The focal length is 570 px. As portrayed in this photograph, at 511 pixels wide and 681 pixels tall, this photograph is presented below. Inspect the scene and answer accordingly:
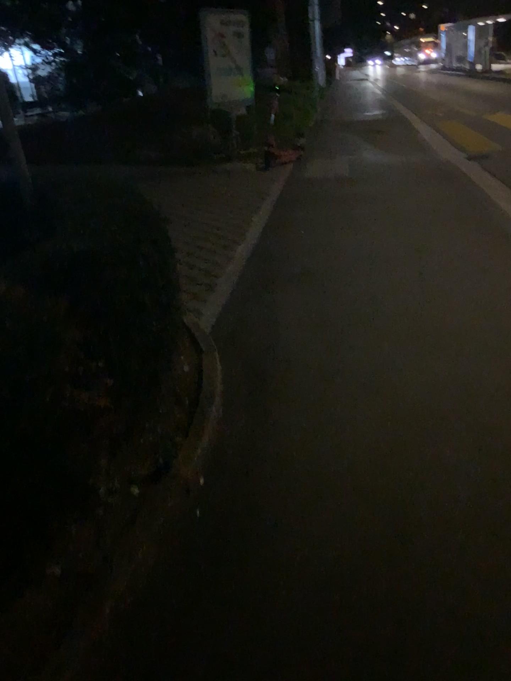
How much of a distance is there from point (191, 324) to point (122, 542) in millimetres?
1875

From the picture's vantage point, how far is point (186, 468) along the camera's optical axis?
2.15 metres

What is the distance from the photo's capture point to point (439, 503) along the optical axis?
6.60 ft

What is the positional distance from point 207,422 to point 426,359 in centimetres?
125

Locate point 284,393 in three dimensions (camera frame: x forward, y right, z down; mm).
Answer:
(2766, 149, 296)

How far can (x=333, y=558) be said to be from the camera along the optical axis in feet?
5.96

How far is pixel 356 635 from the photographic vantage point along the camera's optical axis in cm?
156

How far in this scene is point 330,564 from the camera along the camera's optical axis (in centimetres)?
180

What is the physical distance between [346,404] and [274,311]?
1.21 meters

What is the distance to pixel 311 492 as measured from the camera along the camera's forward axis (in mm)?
2111

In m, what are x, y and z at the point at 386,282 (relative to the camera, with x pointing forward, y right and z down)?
(4.08, 0.95, -0.37)

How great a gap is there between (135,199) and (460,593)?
2.10 metres

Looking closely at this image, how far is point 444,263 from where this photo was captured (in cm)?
435

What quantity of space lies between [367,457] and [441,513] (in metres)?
0.39

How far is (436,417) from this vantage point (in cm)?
250

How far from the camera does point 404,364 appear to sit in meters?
2.97

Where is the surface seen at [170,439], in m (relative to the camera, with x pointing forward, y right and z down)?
(2.36, -0.35, 0.44)
